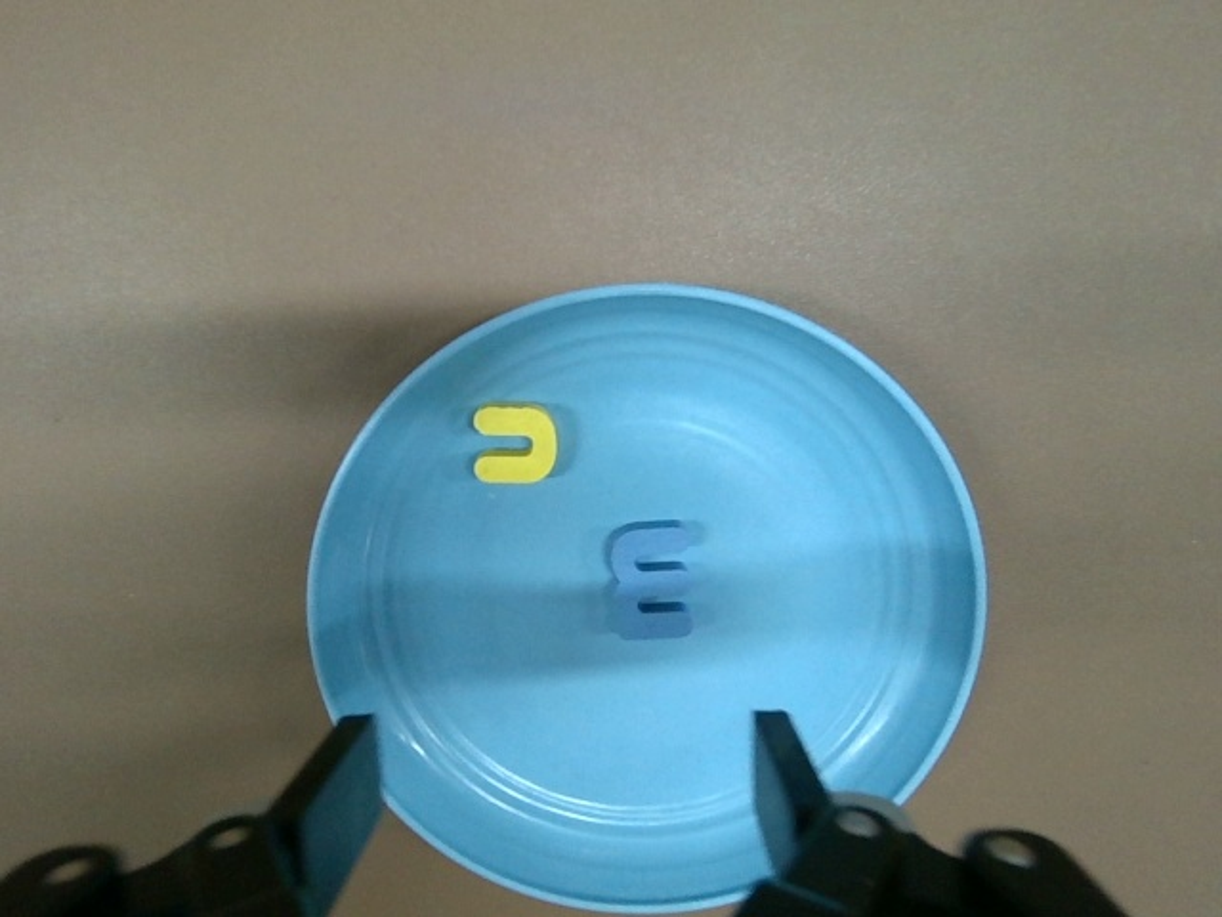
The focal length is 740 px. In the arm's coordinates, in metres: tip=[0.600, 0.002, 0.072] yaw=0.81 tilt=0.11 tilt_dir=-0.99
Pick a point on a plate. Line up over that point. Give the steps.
Plate: at (860, 461)
Where the gripper would land: (583, 602)
Offset right in the picture ≈ 0.082 m
Offset up in the picture ≈ 0.045 m
Picture right, in the arm's axes = (cos(yaw), sin(yaw)) = (cos(0.81), sin(0.81)) = (0.689, 0.724)
Picture up, in the arm's axes = (-sin(yaw), cos(yaw)) = (-0.724, 0.689)
Move = offset right * picture right + offset up * picture up = 0.082 * (0.689, 0.724) + 0.045 * (-0.724, 0.689) = (0.024, 0.090) m
Target = tip + move = (0.600, 0.002) + (0.024, 0.090) = (0.624, 0.092) m
Length of the move = sqrt(0.024^2 + 0.090^2) = 0.093 m
Lined up already (within 0.02 m)? 0.093 >= 0.02, so no
